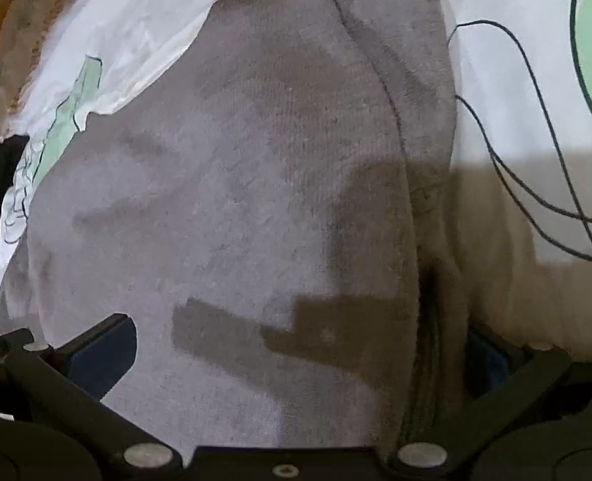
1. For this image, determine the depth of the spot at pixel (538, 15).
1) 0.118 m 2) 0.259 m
1)
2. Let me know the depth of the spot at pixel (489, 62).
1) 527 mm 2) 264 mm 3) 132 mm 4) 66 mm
3)
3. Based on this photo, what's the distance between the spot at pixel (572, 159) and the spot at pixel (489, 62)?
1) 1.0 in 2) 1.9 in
2)
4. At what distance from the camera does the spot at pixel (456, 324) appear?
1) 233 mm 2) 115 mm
2)
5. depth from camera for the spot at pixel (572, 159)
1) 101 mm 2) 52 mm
1)
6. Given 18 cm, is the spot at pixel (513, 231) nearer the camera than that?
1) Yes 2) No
1)
